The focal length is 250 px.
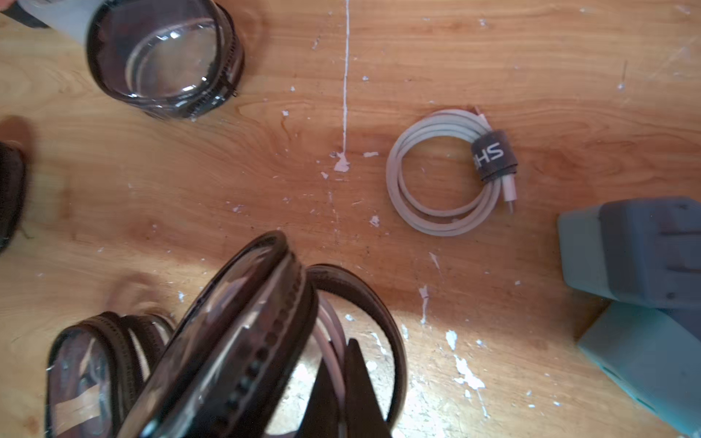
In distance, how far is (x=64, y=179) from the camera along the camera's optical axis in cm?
21.0

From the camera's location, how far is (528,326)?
0.480 feet

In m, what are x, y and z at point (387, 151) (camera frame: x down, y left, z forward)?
(-0.043, -0.025, 0.168)

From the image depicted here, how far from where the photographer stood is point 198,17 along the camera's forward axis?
191mm

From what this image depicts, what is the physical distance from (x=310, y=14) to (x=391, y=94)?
0.092 m

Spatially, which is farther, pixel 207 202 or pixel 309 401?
pixel 207 202

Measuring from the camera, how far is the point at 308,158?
176mm

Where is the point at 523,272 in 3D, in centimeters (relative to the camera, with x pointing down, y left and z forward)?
(2.9, -10.2, 14.9)

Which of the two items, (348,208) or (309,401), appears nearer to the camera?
(309,401)

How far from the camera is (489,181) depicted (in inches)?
5.68

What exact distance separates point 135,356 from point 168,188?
0.366 ft

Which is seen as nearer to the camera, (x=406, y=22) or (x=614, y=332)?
(x=614, y=332)

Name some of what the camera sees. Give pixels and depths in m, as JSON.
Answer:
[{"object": "neighbour pouch", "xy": [94, 372], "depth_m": 0.148}]

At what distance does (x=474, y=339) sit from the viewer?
0.150m

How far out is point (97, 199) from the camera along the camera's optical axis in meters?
0.202

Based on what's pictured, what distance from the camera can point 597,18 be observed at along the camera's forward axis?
0.156m

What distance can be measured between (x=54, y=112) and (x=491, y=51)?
37.7 centimetres

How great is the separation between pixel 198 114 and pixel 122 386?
177mm
